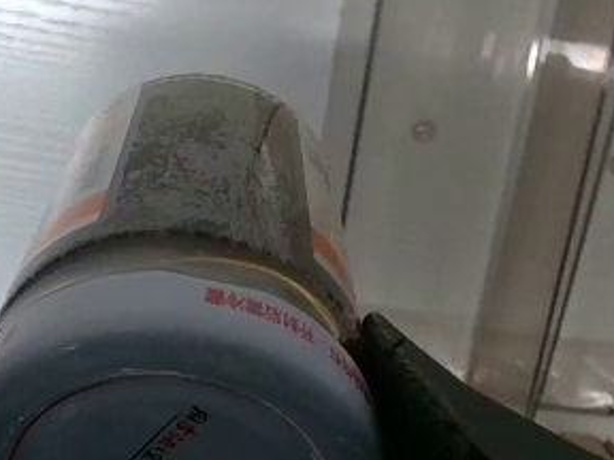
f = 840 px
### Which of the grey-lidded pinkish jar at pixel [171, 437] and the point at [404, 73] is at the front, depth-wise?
The grey-lidded pinkish jar at pixel [171, 437].

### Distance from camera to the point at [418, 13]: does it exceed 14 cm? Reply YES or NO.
YES.

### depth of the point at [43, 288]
11 cm or so.

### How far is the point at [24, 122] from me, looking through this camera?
The camera is 31 cm from the point at [24, 122].

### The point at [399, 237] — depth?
Close to 35 cm.

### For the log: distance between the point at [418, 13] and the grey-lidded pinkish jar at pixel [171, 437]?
Somewhere around 25 cm.

